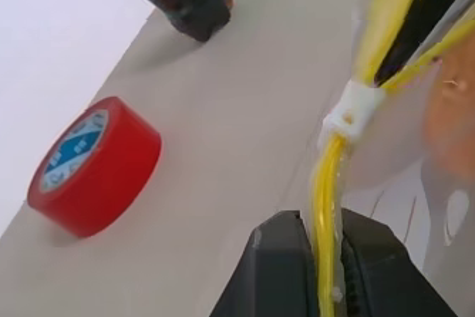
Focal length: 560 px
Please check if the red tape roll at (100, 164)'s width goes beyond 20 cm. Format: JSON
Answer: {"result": false}
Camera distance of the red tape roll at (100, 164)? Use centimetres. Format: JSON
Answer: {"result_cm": 39.7}
